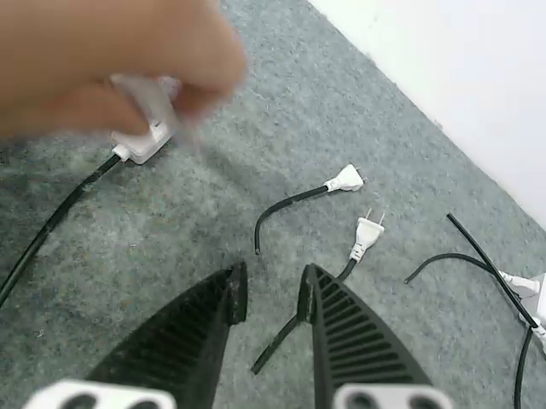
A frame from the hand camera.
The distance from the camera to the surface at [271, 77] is 38.8 centimetres.
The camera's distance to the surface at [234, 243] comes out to 28.6 centimetres.
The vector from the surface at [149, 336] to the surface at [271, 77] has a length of 33.8 centimetres.
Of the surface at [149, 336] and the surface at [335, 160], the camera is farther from the surface at [335, 160].
